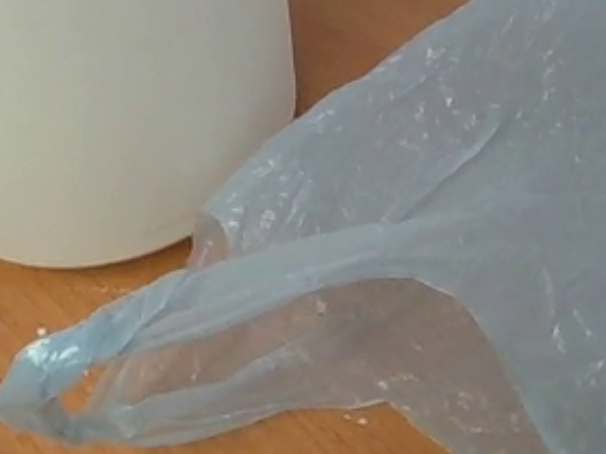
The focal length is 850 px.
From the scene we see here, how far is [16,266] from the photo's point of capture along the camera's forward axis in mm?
398

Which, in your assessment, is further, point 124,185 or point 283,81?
point 283,81

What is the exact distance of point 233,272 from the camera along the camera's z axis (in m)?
0.269

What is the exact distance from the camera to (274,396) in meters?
0.343

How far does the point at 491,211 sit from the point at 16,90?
17.4 cm

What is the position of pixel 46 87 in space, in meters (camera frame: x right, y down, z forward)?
(-0.086, -0.047, 0.284)

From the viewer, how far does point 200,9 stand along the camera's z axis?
0.292 metres

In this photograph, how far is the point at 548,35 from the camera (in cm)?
34.6

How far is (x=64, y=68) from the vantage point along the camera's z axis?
0.919 feet

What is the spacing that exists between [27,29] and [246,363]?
0.156 meters

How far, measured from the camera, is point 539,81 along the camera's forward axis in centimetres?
34.8

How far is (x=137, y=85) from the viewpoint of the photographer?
0.980 ft

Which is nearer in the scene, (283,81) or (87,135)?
(87,135)

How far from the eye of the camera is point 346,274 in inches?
10.44

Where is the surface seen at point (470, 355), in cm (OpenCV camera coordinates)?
(6.3, 4.8, 32.0)

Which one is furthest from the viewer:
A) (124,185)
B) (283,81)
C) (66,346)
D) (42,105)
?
(283,81)

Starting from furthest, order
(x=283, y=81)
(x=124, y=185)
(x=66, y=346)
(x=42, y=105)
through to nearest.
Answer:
(x=283, y=81), (x=124, y=185), (x=42, y=105), (x=66, y=346)

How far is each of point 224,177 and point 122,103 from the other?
2.89 inches

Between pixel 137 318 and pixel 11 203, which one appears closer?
pixel 137 318

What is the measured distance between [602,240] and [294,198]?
0.119m

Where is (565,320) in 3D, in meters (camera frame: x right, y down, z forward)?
(0.094, 0.033, 0.303)

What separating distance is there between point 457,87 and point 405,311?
0.306 ft

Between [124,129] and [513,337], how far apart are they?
15.8cm
